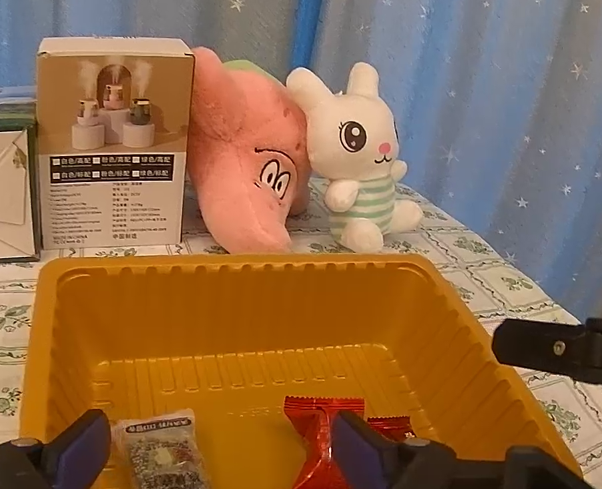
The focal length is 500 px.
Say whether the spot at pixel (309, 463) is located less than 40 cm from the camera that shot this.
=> yes
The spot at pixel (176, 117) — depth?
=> about 41.7 cm
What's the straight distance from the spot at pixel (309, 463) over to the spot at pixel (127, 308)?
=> about 14.8 cm
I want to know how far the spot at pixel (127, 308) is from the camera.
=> about 29.9 cm
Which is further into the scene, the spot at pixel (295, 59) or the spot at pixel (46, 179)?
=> the spot at pixel (295, 59)
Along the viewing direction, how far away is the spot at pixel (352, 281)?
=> about 35.2 cm
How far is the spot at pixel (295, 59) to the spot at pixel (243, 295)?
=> about 43.2 cm
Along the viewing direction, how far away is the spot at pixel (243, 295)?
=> about 32.5 cm
